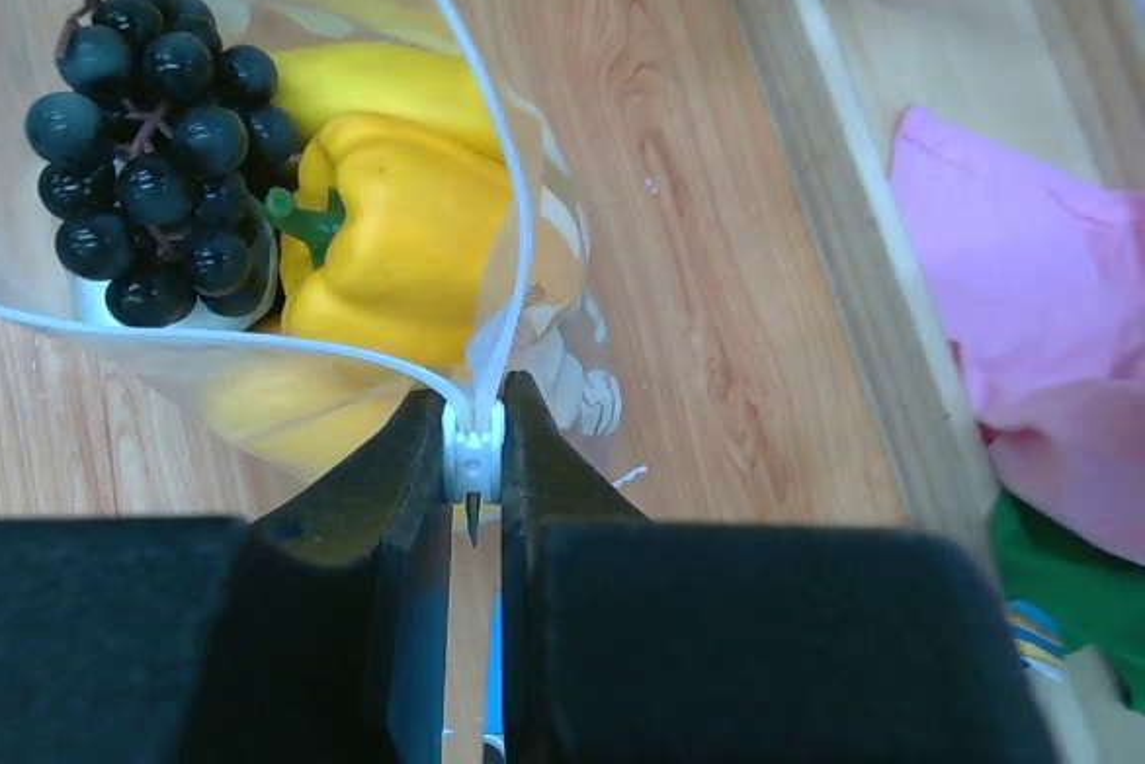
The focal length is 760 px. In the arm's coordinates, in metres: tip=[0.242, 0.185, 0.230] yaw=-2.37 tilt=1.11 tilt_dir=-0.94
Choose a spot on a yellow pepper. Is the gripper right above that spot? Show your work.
Yellow pepper: pixel (383, 266)
Spot straight below the gripper: (373, 430)
Error right in the picture ≈ -0.016 m
Error up in the picture ≈ 0.032 m
Picture right, in the arm's axes = (cos(yaw), sin(yaw)) = (cos(-2.37), sin(-2.37)) = (-0.717, -0.697)
Picture up, in the arm's axes = (-sin(yaw), cos(yaw)) = (0.697, -0.717)
Move = error right × picture right + error up × picture up = -0.016 × (-0.717, -0.697) + 0.032 × (0.697, -0.717) = (0.034, -0.012) m
New position = tip + move = (0.242, 0.185) + (0.034, -0.012) = (0.276, 0.173) m
Distance to move = √(0.034² + (-0.012)²) = 0.036 m
Lined up (within 0.02 m)? 0.036 ≥ 0.02, so no
